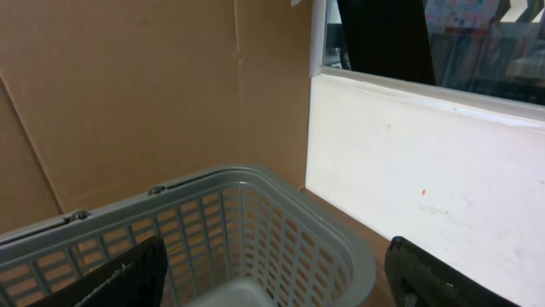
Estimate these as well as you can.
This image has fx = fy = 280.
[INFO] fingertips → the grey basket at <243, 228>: 16.4in
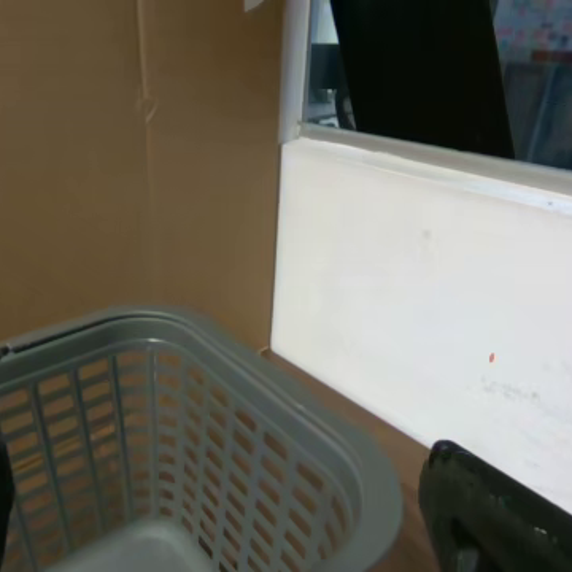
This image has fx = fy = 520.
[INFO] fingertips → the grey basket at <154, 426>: 16.4in
